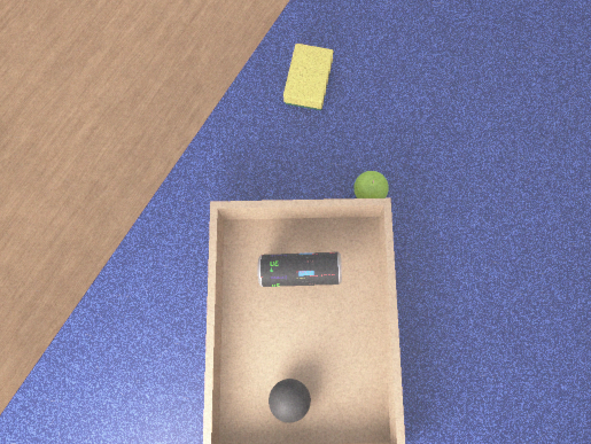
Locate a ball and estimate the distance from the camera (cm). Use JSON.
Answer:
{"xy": [289, 400], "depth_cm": 83.3}

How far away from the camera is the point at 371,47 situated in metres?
1.064

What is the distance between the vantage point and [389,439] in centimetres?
87.6

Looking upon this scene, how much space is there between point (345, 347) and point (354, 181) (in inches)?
11.59

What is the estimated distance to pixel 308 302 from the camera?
36.88 inches

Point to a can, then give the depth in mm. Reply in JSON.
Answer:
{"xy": [300, 269], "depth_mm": 868}

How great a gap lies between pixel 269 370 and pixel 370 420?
0.183 m

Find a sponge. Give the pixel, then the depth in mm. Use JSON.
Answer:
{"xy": [308, 77], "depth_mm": 1013}

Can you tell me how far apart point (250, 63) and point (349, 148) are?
0.258 m

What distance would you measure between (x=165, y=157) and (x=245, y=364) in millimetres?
1142

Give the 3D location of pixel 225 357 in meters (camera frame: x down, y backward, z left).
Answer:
(0.226, -0.917, 0.117)

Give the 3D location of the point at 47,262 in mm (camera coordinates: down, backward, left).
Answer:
(131, -1811, 810)

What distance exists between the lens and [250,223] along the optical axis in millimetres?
976

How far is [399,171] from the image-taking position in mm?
997

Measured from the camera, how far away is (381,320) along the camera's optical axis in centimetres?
92.5

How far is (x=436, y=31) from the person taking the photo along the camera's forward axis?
1.070 meters

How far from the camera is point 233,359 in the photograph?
0.916 meters
